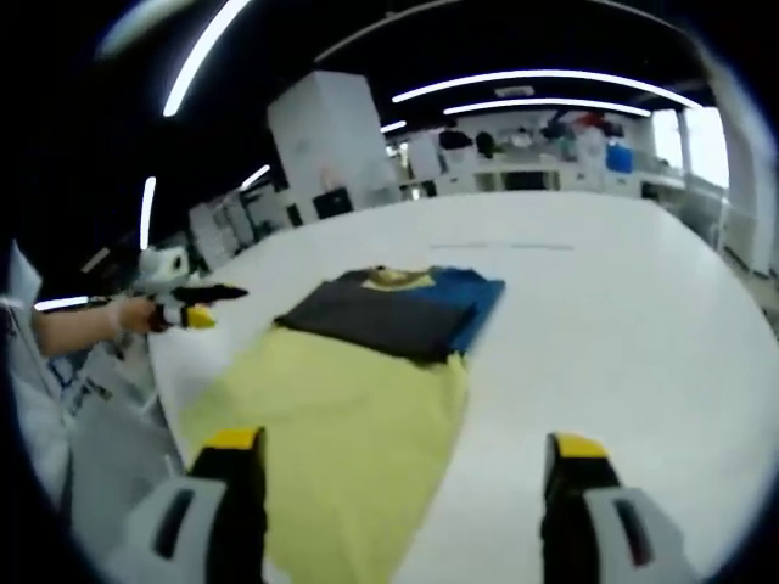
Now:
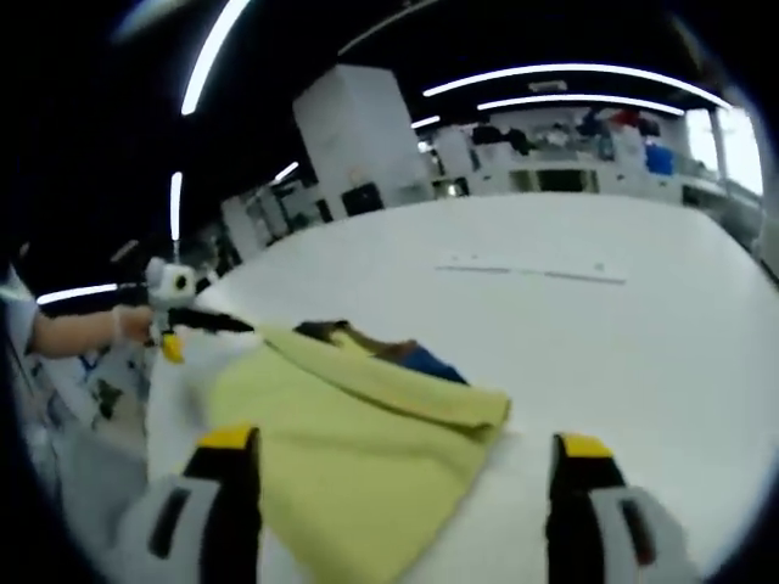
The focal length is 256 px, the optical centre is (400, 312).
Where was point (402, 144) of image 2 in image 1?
[372, 148]
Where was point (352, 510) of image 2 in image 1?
[423, 376]
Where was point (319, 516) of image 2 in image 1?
[399, 388]
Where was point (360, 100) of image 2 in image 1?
[334, 106]
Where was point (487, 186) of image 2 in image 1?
[454, 188]
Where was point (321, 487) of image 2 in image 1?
[394, 371]
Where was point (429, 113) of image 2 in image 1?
[396, 118]
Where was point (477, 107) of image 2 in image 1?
[444, 112]
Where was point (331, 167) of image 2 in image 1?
[303, 171]
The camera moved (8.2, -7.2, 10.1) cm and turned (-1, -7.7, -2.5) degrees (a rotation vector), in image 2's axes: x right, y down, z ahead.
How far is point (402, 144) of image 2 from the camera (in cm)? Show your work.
Same point in image 1: (372, 148)
Lens distortion: too large to triangulate
Depth ≈ 276.2 cm
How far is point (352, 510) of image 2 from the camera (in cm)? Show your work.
Same point in image 1: (423, 376)
Lens distortion: too large to triangulate
Depth ≈ 12.8 cm
